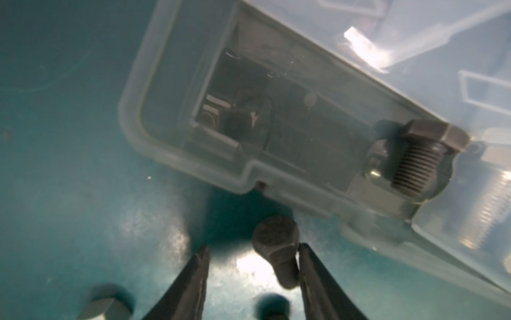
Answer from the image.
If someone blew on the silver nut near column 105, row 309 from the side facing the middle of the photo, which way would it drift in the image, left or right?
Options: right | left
left
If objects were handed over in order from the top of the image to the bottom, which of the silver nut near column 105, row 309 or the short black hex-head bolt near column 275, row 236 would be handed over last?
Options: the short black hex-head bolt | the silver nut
the silver nut
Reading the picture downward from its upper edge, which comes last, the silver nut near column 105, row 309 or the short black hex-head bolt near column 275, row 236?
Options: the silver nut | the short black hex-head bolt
the silver nut
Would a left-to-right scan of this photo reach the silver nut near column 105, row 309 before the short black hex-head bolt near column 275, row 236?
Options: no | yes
yes
